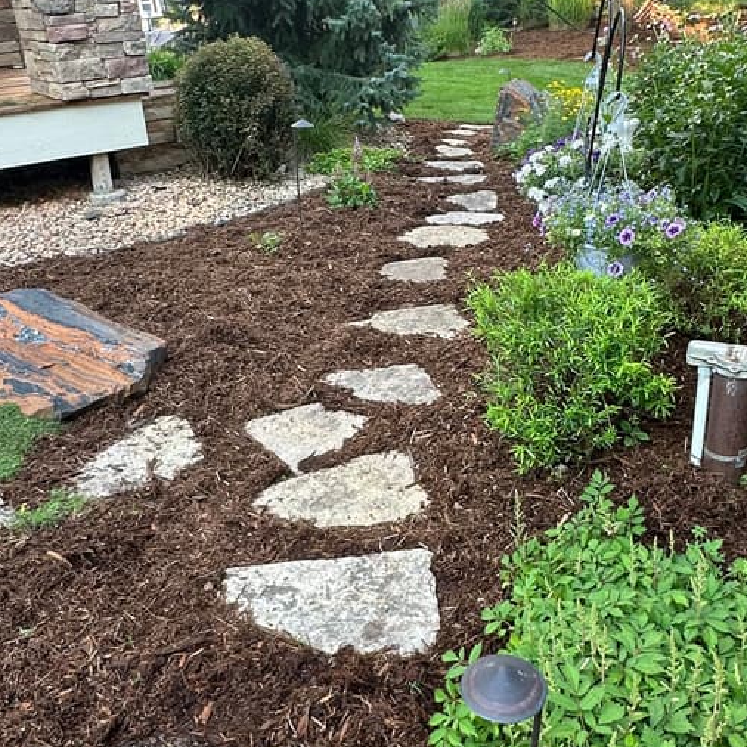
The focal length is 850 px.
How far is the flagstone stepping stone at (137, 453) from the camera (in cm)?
252.7
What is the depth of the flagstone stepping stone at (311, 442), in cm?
264.6
